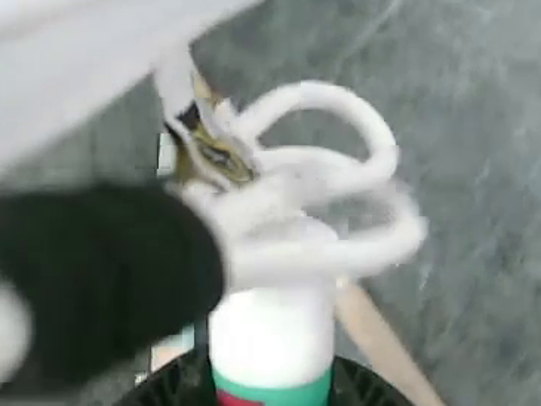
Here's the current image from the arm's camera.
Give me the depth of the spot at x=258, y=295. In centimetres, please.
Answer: I'd say 11.1 centimetres.
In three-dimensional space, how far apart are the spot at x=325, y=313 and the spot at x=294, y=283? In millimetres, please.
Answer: It comes to 10 millimetres.
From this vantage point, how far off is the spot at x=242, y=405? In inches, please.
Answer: Approximately 4.5 inches.
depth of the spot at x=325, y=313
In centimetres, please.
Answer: It's 11.7 centimetres away.
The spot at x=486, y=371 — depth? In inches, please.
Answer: About 7.7 inches from the camera.
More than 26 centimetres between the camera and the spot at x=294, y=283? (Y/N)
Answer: N
